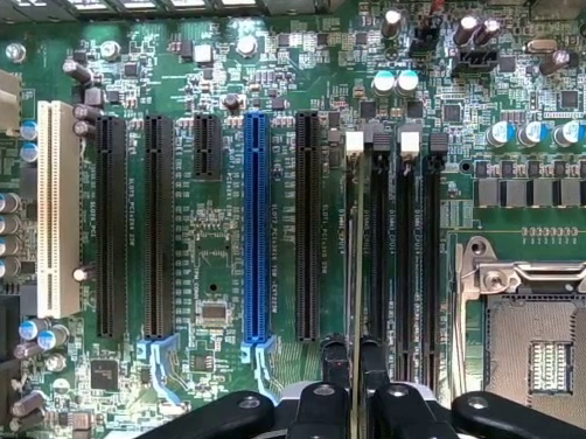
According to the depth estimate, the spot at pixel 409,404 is 10.3 centimeters from the camera.
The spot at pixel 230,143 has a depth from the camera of 19.1 centimeters.
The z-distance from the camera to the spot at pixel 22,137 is 19.3 centimeters.
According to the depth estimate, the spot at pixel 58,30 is 19.9 centimeters from the camera.
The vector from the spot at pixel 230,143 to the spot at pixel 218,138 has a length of 0.5 centimeters.
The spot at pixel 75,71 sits 18.8 centimeters from the camera.
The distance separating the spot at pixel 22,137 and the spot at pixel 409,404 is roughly 18.1 centimeters.
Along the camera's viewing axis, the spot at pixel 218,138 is 18.9 centimeters out.
